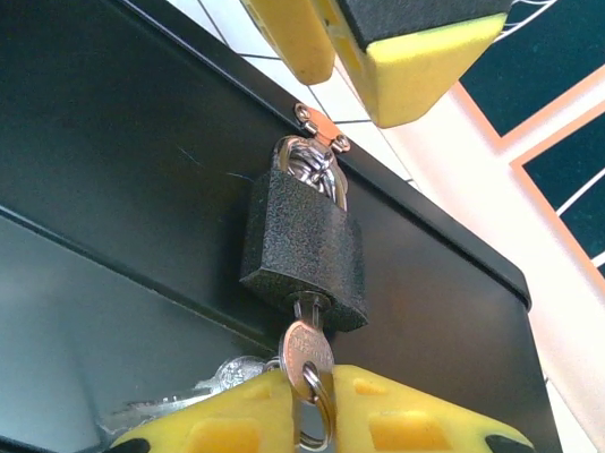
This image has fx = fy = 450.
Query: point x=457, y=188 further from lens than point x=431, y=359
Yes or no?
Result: yes
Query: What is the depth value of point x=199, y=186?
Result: 4.3 in
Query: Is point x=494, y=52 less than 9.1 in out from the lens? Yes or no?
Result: no
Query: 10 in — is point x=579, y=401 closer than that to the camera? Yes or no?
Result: no
